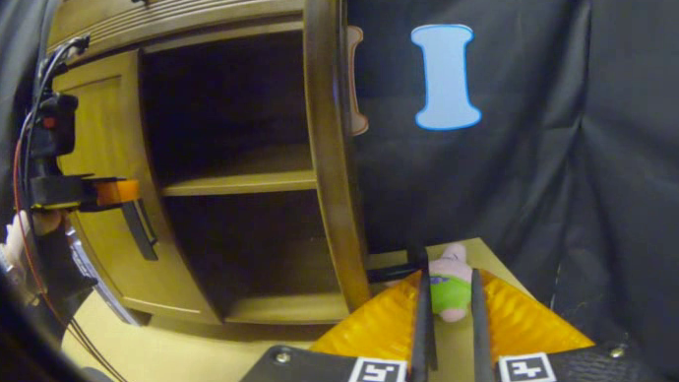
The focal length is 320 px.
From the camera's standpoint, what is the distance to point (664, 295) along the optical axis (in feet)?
1.564

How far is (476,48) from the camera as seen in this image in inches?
26.51

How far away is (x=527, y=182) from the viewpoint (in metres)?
0.823

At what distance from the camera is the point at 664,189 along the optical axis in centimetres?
46.4

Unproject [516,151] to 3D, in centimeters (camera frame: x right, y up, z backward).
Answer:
(49.5, 12.0, -78.1)

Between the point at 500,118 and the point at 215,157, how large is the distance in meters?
0.701

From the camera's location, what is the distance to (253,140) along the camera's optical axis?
609mm

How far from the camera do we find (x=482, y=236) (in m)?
0.893

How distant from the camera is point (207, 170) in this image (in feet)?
1.482

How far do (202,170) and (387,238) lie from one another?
60.6 cm

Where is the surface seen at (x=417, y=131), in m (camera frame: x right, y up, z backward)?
(0.200, 0.174, -0.779)

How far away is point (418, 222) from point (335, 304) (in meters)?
0.450

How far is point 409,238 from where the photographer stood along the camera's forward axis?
90.7 centimetres

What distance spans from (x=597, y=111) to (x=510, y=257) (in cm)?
61.4

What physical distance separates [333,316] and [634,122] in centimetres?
86.8

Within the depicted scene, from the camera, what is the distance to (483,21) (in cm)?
64.1

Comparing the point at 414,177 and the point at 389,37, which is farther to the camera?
the point at 414,177

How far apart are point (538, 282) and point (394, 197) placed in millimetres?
706

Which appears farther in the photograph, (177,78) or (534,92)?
(534,92)

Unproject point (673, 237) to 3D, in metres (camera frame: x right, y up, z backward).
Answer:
(0.797, -0.191, -0.449)

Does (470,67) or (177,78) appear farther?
(470,67)
